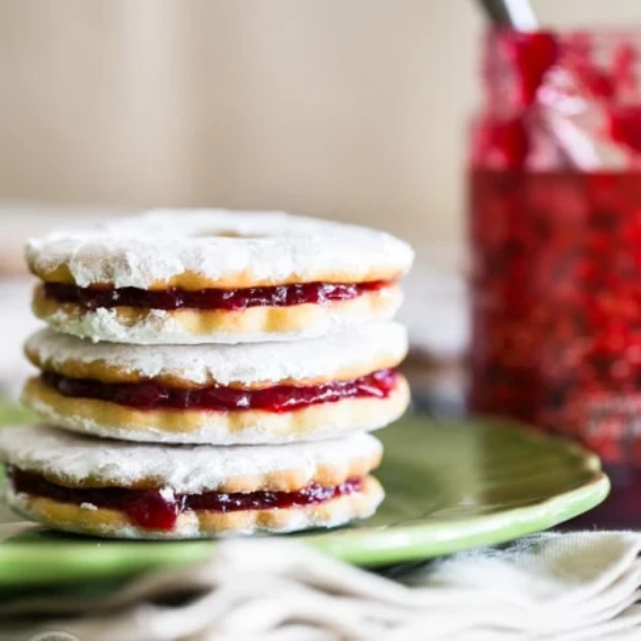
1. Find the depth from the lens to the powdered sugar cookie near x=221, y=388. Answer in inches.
About 12.4in.
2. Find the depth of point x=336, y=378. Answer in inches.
About 12.6in.
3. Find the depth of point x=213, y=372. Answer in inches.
About 12.3in.
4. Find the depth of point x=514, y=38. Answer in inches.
About 15.9in.
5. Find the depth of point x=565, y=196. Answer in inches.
About 15.6in.
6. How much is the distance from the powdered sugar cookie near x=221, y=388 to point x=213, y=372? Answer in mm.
The distance is about 4mm.
